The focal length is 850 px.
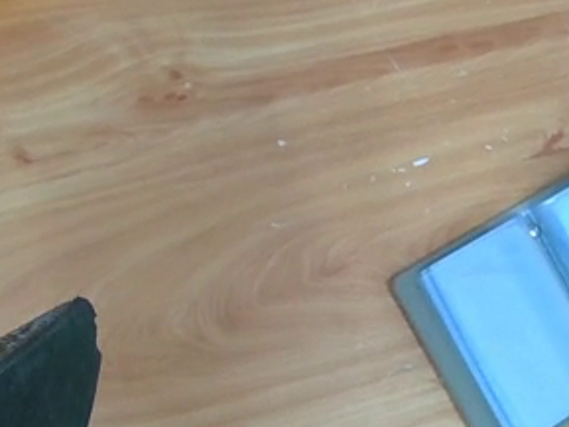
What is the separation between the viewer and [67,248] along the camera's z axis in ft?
1.243

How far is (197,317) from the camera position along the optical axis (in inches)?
15.10

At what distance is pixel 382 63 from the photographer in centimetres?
42.6

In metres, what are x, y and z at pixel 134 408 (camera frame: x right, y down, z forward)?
(-0.064, 0.084, 0.371)

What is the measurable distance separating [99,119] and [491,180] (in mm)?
193

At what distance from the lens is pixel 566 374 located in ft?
1.312

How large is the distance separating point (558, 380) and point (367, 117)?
0.157 metres

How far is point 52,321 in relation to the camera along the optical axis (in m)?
0.133

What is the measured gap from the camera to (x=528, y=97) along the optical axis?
0.440 m

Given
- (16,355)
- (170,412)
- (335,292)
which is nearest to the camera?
(16,355)

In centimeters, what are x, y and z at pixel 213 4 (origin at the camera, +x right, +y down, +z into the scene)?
(-3.4, -10.0, 41.5)

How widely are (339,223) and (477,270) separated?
69 mm

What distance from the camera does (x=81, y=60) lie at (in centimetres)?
39.7

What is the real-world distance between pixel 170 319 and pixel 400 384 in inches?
4.35

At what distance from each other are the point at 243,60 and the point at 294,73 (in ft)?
0.084

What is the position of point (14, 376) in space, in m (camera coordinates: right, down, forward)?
(-0.035, 0.021, 0.113)

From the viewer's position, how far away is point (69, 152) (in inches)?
15.24

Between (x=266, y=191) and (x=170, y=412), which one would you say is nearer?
(x=170, y=412)

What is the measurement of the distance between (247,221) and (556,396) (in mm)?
169

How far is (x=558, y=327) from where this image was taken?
1.324 feet

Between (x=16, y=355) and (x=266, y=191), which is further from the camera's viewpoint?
(x=266, y=191)

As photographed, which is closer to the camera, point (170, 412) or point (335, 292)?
point (170, 412)

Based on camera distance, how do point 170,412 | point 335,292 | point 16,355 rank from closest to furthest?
point 16,355 → point 170,412 → point 335,292
